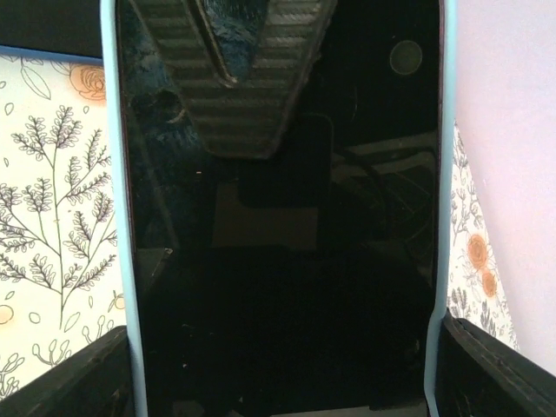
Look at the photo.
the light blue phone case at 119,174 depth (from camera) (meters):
0.077
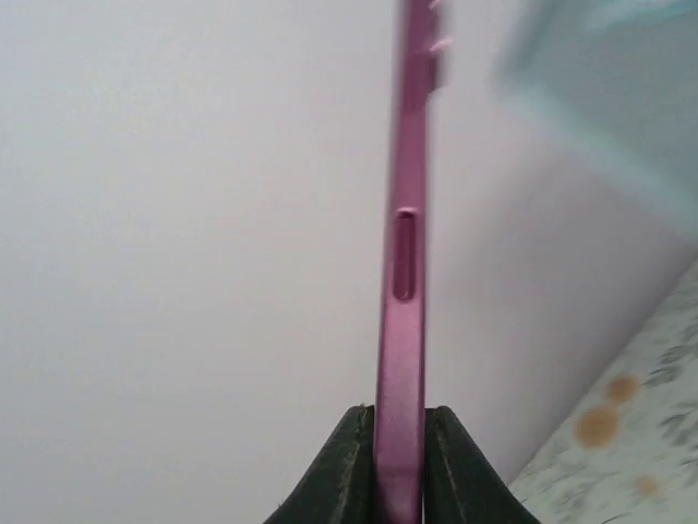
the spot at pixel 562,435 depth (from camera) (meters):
0.405
